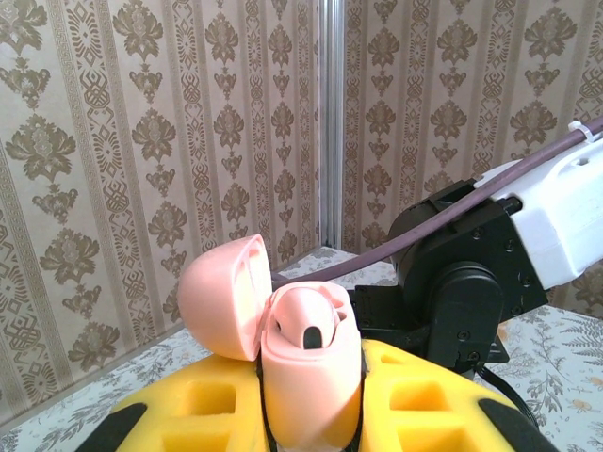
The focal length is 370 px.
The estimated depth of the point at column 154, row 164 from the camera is 52.9 cm.
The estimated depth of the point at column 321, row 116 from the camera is 82.4 cm.
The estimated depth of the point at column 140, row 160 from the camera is 51.1 cm.
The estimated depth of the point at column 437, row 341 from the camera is 18.6 cm.
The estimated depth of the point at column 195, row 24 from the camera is 53.5 cm.
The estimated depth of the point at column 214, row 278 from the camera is 7.1 cm.
